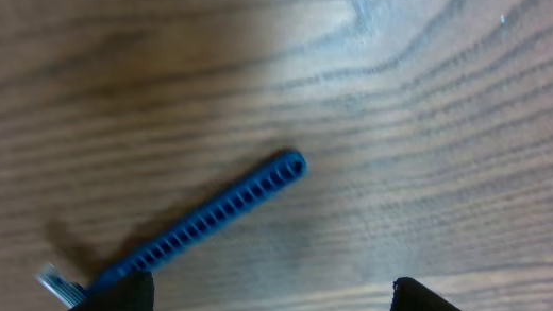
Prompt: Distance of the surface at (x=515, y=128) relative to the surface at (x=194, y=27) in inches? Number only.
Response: 5.3

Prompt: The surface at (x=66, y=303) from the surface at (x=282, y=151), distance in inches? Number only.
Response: 4.6

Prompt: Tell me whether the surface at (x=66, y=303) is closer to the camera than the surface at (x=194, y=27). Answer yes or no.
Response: No.

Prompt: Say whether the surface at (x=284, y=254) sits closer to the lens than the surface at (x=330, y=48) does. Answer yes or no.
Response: No.

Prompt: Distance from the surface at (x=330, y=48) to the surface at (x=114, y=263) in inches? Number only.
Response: 5.1

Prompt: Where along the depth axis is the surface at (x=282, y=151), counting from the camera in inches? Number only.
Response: 5.6

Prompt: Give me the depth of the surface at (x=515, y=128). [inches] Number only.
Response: 5.7

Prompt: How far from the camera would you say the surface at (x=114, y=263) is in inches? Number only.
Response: 5.9

